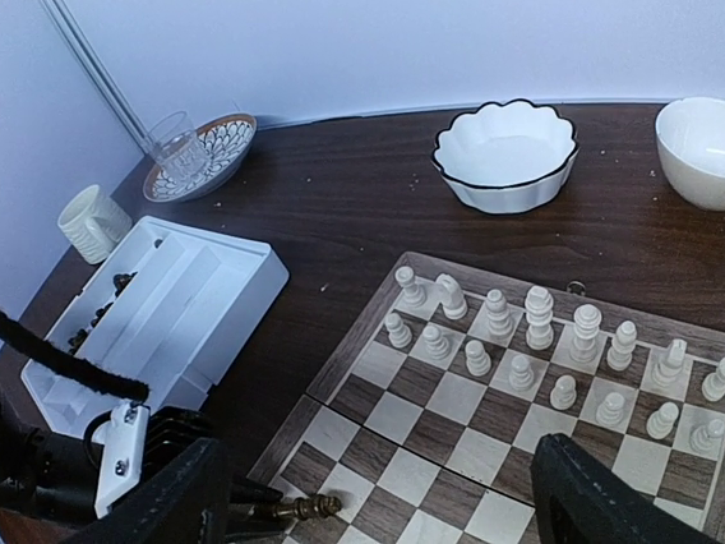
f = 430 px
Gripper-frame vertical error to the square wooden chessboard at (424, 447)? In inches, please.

The TCP, moving up or down in gripper coordinates to center on the square wooden chessboard at (424, 447), needs to go 5.1 inches down.

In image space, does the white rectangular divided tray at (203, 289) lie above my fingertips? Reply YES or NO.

YES.

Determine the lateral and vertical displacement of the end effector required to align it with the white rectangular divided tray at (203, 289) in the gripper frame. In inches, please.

Move 7.5 inches to the left and 5.8 inches down.

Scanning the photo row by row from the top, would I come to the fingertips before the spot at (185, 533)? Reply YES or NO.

YES.

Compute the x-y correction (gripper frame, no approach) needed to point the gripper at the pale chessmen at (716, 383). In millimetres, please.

The in-plane displacement from the gripper axis to the pale chessmen at (716, 383) amounts to 196 millimetres to the right and 67 millimetres down.

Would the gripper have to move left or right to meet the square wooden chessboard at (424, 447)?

Looks like right.

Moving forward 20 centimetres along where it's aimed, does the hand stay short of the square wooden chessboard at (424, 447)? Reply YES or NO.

NO

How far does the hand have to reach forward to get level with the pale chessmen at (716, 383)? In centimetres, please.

Still 7.4 centimetres.

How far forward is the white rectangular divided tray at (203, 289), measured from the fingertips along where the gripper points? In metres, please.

0.320 metres ahead.

